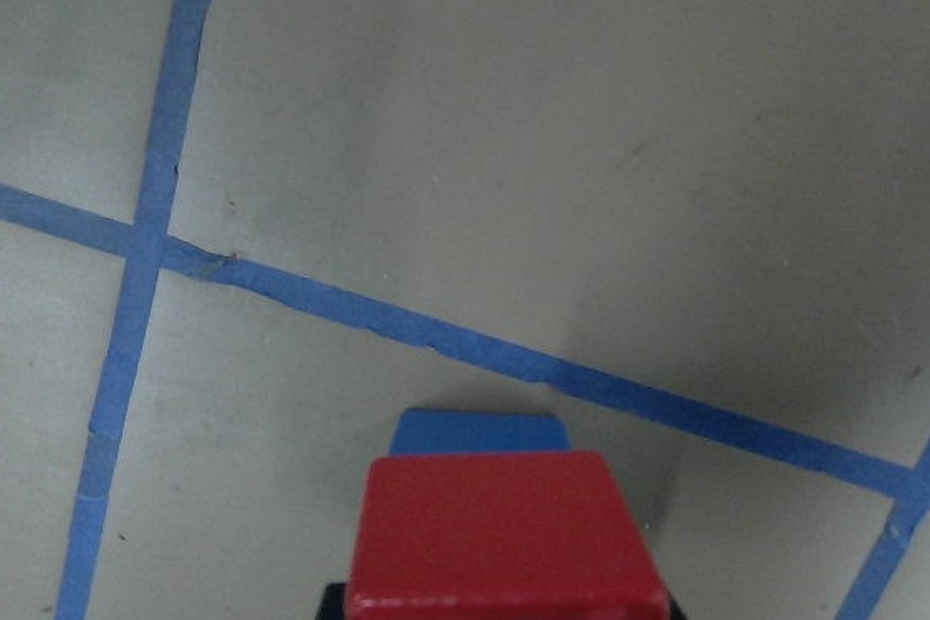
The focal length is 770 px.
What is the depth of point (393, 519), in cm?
13.7
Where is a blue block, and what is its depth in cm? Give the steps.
Location: (484, 435)
Edge pixels: (394, 431), (565, 431)
Apparent size = 565 - 394 = 171 px
Real size ≈ 4.8 cm
Distance from the camera = focal length * real size / apparent size = 770 * 4.8 / 171 = 21.6 cm
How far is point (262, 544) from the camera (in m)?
0.24
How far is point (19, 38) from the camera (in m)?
0.21
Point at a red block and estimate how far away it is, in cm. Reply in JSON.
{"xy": [505, 596], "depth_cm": 11.7}
